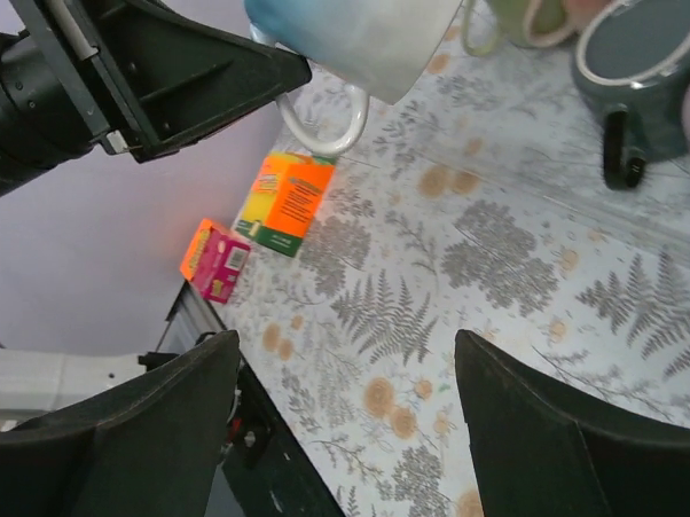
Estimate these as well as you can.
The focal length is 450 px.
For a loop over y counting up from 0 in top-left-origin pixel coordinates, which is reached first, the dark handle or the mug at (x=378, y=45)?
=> the mug
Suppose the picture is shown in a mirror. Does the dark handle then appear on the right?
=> no
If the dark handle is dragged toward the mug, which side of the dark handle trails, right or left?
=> right
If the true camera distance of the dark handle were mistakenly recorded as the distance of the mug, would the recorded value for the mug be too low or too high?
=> too high
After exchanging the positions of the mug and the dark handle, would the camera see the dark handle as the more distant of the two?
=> no
